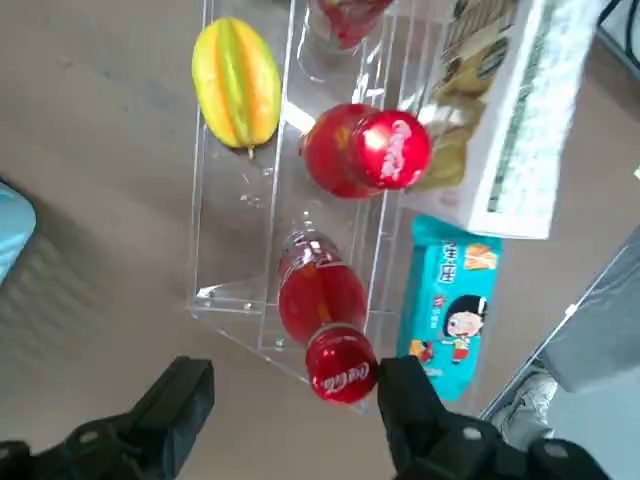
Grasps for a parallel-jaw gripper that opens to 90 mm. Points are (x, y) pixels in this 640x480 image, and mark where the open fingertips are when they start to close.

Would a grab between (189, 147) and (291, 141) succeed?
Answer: No

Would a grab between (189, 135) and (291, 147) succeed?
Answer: No

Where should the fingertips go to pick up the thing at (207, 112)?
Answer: [[184, 86], [290, 87]]

